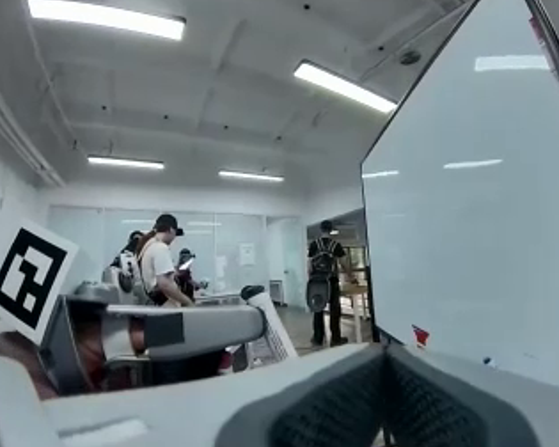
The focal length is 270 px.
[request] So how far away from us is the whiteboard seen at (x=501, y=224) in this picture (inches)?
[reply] 15.3 in.
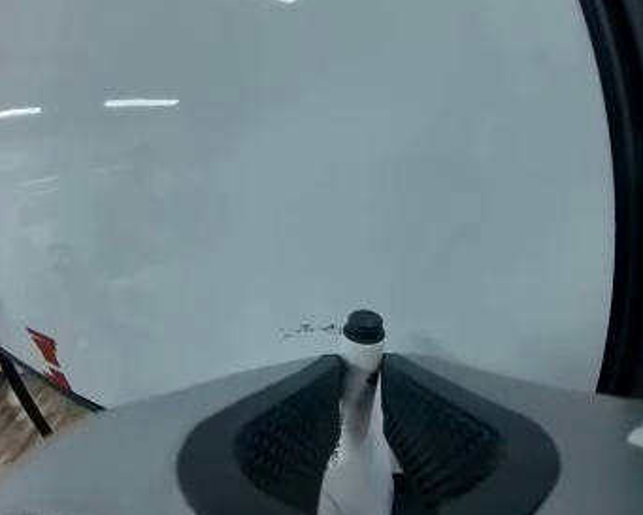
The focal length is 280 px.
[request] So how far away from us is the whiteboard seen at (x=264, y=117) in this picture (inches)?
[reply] 5.6 in.
